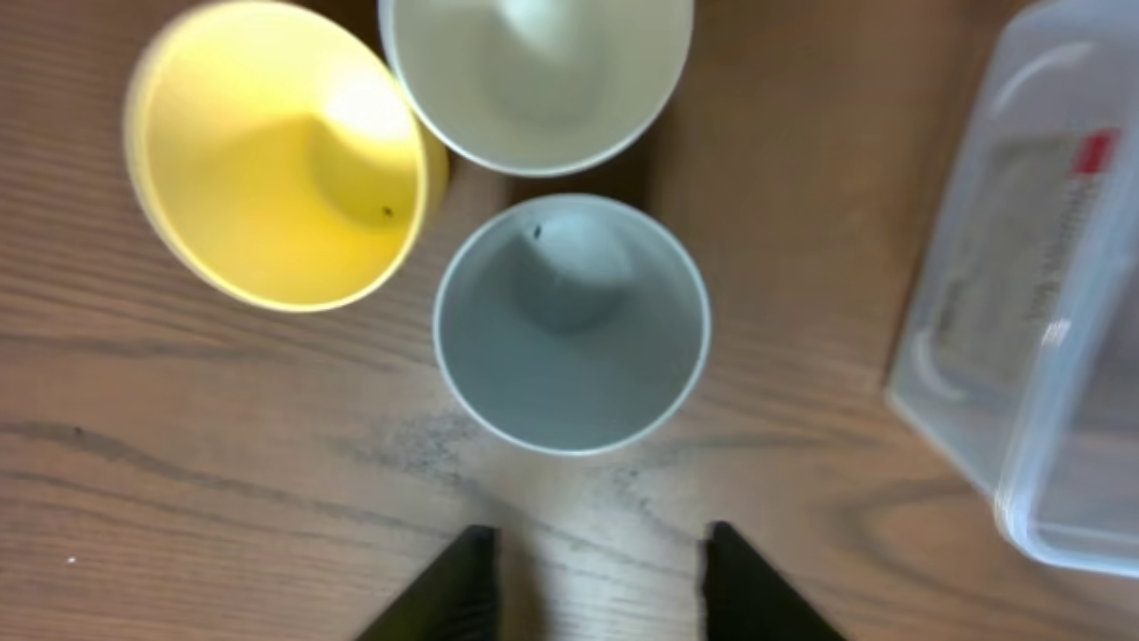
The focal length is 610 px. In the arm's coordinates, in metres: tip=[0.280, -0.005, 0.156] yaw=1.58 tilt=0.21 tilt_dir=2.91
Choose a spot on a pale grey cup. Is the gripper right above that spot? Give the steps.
Pale grey cup: at (572, 323)
Where the gripper would land: (563, 320)
Offset right in the picture ~ 0.004 m
Offset up in the picture ~ -0.002 m
Picture right, in the arm's axes = (cos(yaw), sin(yaw)) = (cos(1.58), sin(1.58)) = (-0.009, 1.000)
Picture up, in the arm's axes = (-sin(yaw), cos(yaw)) = (-1.000, -0.009)
Move = offset right * picture right + offset up * picture up = 0.004 * (-0.009, 1.000) + (-0.002) * (-1.000, -0.009) = (0.002, 0.004) m
New position = tip + move = (0.280, -0.005) + (0.002, 0.004) = (0.282, -0.001) m
Length of the move = sqrt(0.002**2 + 0.004**2) = 0.004 m
Lined up (within 0.02 m)? 0.004 < 0.02, so yes
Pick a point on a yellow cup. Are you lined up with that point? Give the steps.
Yellow cup: at (272, 149)
Where the gripper would land: (563, 320)
Offset right in the picture ~ -0.102 m
Offset up in the picture ~ 0.066 m
Picture right, in the arm's axes = (cos(yaw), sin(yaw)) = (cos(1.58), sin(1.58)) = (-0.009, 1.000)
Picture up, in the arm's axes = (-sin(yaw), cos(yaw)) = (-1.000, -0.009)
Move = offset right * picture right + offset up * picture up = -0.102 * (-0.009, 1.000) + 0.066 * (-1.000, -0.009) = (-0.065, -0.103) m
New position = tip + move = (0.280, -0.005) + (-0.065, -0.103) = (0.215, -0.108) m
Length of the move = sqrt((-0.065)**2 + (-0.103)**2) = 0.122 m
Lined up (within 0.02 m)? 0.122 >= 0.02, so no
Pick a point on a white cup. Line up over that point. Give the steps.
White cup: at (534, 75)
Where the gripper would land: (563, 320)
Offset right in the picture ~ -0.011 m
Offset up in the picture ~ 0.095 m
Picture right, in the arm's axes = (cos(yaw), sin(yaw)) = (cos(1.58), sin(1.58)) = (-0.009, 1.000)
Picture up, in the arm's axes = (-sin(yaw), cos(yaw)) = (-1.000, -0.009)
Move = offset right * picture right + offset up * picture up = -0.011 * (-0.009, 1.000) + 0.095 * (-1.000, -0.009) = (-0.095, -0.012) m
New position = tip + move = (0.280, -0.005) + (-0.095, -0.012) = (0.185, -0.017) m
Length of the move = sqrt((-0.095)**2 + (-0.012)**2) = 0.096 m
Lined up before the move (within 0.02 m)? 0.096 >= 0.02, so no
